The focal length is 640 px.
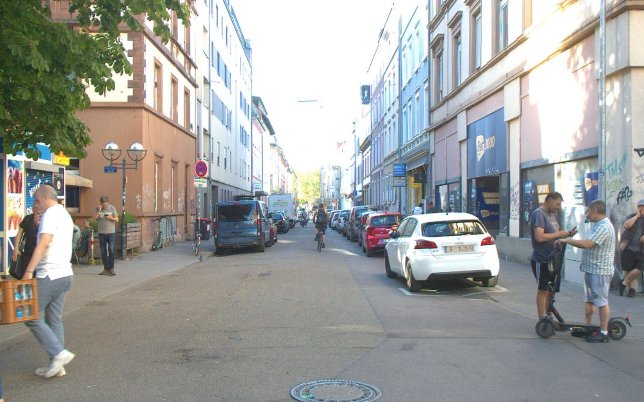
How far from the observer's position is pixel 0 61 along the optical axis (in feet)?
36.0

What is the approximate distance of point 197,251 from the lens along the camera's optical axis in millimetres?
23243

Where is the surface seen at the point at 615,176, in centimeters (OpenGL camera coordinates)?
(566, 45, -1221)

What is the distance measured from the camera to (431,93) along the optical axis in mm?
29727

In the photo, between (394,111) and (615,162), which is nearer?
(615,162)

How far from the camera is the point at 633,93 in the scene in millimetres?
11529

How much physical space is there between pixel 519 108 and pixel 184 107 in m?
17.6

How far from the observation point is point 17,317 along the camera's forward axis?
5267 mm

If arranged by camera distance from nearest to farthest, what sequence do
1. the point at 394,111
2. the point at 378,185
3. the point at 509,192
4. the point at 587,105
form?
the point at 587,105, the point at 509,192, the point at 394,111, the point at 378,185

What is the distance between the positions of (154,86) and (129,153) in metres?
3.05

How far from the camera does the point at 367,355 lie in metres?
6.87

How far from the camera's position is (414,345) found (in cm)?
728

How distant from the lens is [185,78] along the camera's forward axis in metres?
30.8

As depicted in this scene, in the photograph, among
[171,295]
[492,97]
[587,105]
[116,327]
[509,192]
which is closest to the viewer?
[116,327]

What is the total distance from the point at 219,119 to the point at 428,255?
3166 centimetres

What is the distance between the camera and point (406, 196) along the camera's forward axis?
3988 centimetres

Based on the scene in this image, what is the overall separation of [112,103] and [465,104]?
12.7m

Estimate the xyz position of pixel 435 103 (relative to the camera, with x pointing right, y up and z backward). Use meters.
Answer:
(5.20, 4.28, -29.19)

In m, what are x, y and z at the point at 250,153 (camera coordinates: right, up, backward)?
(-7.14, 4.49, -63.26)

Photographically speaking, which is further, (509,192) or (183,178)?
(183,178)

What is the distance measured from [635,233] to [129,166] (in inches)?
679

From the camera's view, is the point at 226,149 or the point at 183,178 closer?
the point at 183,178

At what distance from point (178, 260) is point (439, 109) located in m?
14.1
